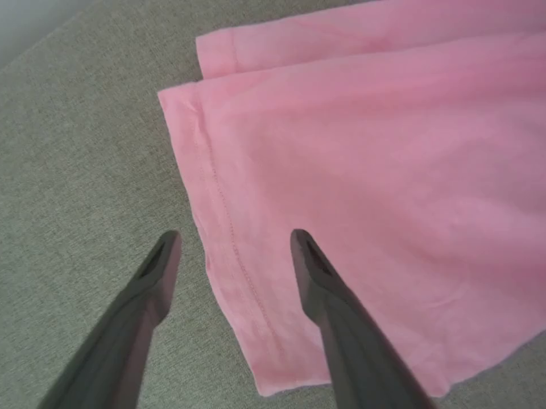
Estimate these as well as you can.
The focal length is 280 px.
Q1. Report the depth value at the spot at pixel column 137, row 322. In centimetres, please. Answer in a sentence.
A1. In this image, the depth of the spot at pixel column 137, row 322 is roughly 6.7 centimeters.

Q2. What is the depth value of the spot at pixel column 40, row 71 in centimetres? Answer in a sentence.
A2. The scene depth at the spot at pixel column 40, row 71 is 16.8 centimeters.

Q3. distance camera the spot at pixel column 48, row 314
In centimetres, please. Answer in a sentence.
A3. Seen from the camera, the spot at pixel column 48, row 314 lies at a depth of 15.6 centimeters.

